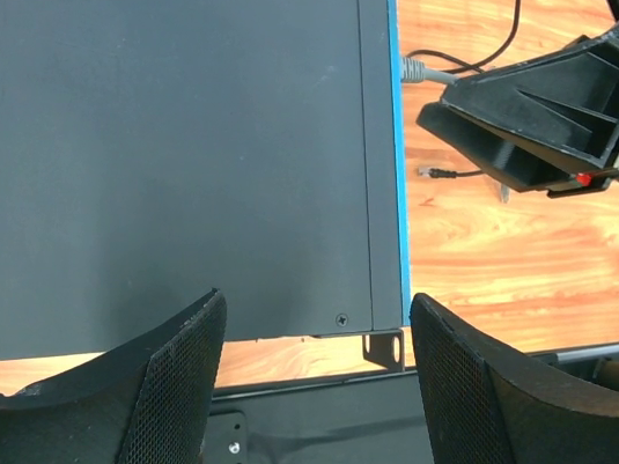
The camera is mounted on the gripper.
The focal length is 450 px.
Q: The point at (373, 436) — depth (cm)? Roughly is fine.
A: Its depth is about 53 centimetres.
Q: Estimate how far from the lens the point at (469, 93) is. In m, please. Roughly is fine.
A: The point at (469, 93) sits about 0.22 metres away.
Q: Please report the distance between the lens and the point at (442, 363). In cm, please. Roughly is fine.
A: 11 centimetres or so.
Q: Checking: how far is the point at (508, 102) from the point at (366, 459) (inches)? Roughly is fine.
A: Straight line: 18 inches.
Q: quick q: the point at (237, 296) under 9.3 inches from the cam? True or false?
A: True.
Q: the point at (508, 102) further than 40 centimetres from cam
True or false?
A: False.
